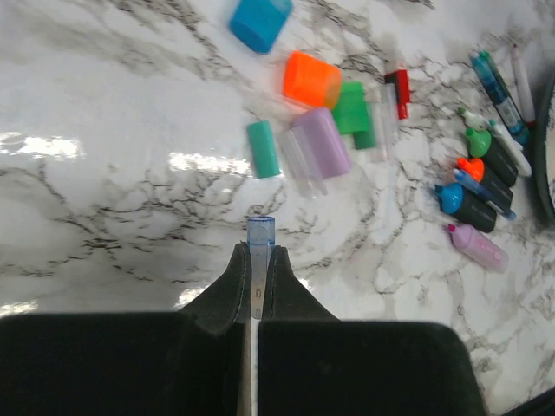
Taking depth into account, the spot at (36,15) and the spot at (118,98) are 4.1 cm apart.
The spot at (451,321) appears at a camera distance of 30.2 cm.
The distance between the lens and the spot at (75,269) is 14.5 cm.
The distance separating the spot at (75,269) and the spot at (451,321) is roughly 29.8 cm.
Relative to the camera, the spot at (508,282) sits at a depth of 35.8 cm.
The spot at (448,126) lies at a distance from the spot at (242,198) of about 20.4 cm.
